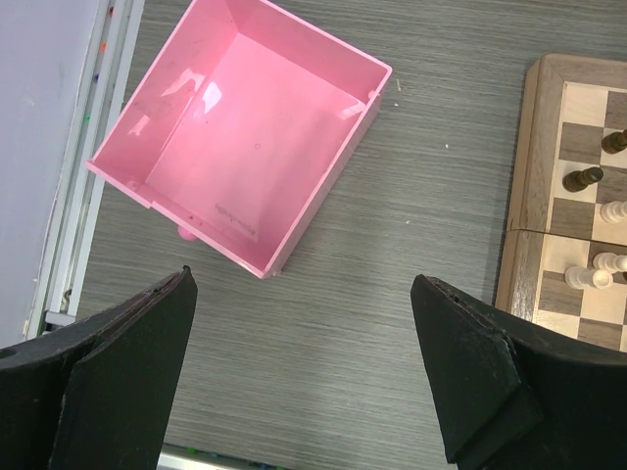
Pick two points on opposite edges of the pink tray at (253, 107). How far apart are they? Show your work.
Actual span ≈ 16.5 cm
Edges: (178, 226), (304, 22)
Span in pixels = √((304 - 178)² + (226 - 22)²) = 240 px
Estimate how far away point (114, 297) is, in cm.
33.1
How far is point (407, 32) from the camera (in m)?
0.332
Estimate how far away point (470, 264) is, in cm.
31.3
